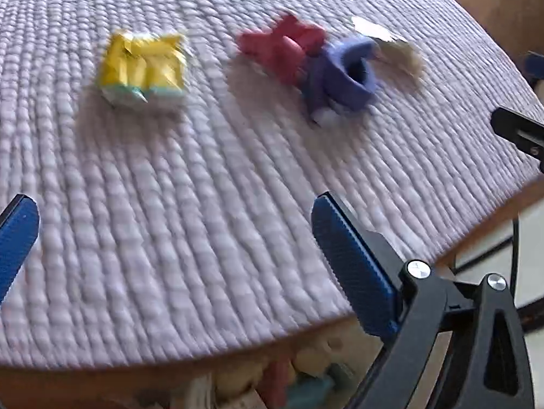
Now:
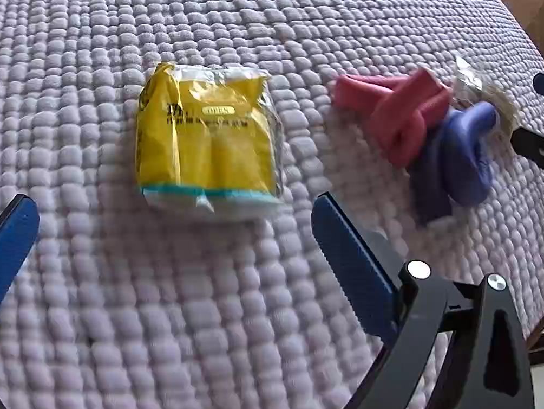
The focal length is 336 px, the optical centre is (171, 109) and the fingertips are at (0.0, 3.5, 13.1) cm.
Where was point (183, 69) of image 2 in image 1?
[134, 34]
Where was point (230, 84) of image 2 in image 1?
[162, 39]
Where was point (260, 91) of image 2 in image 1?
[179, 41]
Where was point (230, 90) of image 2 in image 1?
[162, 42]
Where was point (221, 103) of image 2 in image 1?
[154, 48]
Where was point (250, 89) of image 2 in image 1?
[174, 40]
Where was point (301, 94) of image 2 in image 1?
[216, 47]
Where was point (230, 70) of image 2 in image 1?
[164, 33]
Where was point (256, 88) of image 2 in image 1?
[177, 39]
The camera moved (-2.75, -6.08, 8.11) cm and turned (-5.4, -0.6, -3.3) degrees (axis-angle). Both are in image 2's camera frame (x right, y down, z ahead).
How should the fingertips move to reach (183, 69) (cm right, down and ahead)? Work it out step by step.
Match in image 1: (134, 34)
Lens distortion: small
With the camera's turn undone = (134, 34) rotated by (5.4, 0.6, 3.3) degrees = (142, -2)
Shift in y = -2 − 69 = -71 px
Pixels from centre = -2 − 109 = -111 px
Depth = (focal length × move down − pixels from centre × move ahead) / shift = (336 × (-6.08) − (-111) × 8.11) / (-71) = (-2042.88 − (-900.21)) / (-71) = -1142.67 / (-71) = 16.1 cm
Right of the camera = (x − centre x) × depth / focal length = (183 − 171) × 16.1 / 336 = 0.6 cm
Down from the camera = (y − centre y) × depth / focal length = (69 − 109) × 16.1 / 336 = -1.9 cm
From the fingertips = (right, down, depth) − fingertips = (0.6, -1.9, 16.1) − (0.0, 3.5, 13.1) = (0.6, -5.4, 3.0) cm
Between the fingers? no
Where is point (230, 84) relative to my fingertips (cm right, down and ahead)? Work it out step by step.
Match in image 1: (162, 39)
Lens distortion: small
With the camera's turn undone = (162, 39) rotated by (5.4, 0.6, 3.3) degrees = (170, 5)
Shift in y = 5 − 84 = -79 px
Pixels from centre = 5 − 109 = -104 px
Depth = (focal length × move down − pixels from centre × move ahead) / shift = (336 × (-6.08) − (-104) × 8.11) / (-79) = (-2042.88 − (-843.44)) / (-79) = -1199.44 / (-79) = 15.2 cm
Right of the camera = (x − centre x) × depth / focal length = (230 − 171) × 15.2 / 336 = 2.7 cm
Down from the camera = (y − centre y) × depth / focal length = (84 − 109) × 15.2 / 336 = -1.1 cm
From the fingertips = (right, down, depth) − fingertips = (2.7, -1.1, 15.2) − (0.0, 3.5, 13.1) = (2.7, -4.6, 2.1) cm
Between the fingers? no
